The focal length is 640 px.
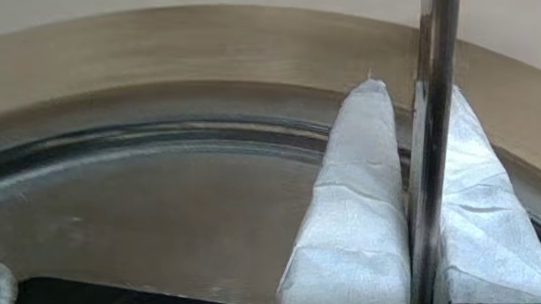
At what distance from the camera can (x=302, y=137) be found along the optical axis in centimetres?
15.3

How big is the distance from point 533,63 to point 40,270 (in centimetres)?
13.8

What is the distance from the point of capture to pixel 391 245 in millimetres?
91

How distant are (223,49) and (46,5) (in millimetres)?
69

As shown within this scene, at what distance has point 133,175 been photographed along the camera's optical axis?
153 mm

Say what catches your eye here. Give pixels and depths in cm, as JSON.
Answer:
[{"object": "lid", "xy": [147, 208], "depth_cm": 14.9}]

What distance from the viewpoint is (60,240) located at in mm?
146

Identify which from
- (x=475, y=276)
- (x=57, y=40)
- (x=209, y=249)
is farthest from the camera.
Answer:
(x=57, y=40)

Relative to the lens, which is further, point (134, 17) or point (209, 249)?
point (134, 17)

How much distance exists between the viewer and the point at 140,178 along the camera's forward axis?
153 mm

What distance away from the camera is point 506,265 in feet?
0.278

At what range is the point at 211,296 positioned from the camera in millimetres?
135

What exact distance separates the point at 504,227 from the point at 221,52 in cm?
10.0

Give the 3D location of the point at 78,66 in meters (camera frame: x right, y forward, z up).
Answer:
(-0.049, 0.171, 0.022)

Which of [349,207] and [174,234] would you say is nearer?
[349,207]

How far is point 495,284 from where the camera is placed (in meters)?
0.082

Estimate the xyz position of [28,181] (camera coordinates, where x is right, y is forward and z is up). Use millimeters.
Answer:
(-55, 154, -7)
